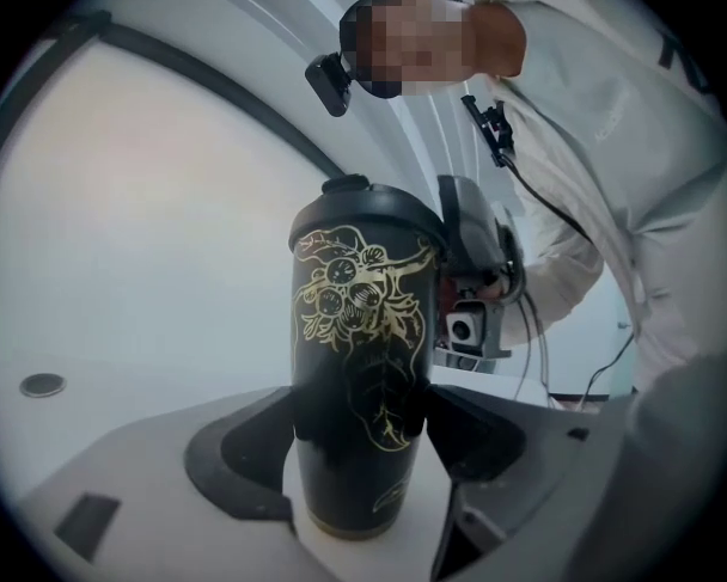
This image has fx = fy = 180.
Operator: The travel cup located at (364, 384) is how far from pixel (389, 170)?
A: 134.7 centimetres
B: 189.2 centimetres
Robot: A
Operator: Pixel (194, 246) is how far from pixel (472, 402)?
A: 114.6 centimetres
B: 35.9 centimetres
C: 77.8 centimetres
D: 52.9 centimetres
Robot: C
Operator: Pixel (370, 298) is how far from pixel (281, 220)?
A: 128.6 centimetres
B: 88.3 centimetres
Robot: B
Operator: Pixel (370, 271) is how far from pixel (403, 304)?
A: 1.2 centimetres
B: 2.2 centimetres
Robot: B
